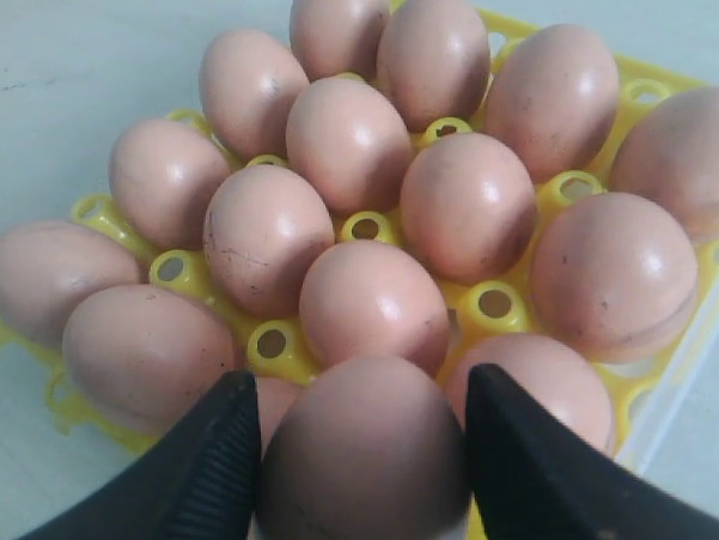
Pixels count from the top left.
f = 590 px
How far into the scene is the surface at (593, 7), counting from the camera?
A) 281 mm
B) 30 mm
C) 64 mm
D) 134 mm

A

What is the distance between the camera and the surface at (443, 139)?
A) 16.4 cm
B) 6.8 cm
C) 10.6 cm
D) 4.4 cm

A

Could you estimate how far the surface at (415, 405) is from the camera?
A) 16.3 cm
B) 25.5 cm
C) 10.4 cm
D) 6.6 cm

C

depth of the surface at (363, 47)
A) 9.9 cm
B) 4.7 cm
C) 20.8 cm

C

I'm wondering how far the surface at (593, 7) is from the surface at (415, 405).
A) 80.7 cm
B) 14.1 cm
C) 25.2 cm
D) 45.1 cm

C

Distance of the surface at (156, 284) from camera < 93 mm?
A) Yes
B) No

B

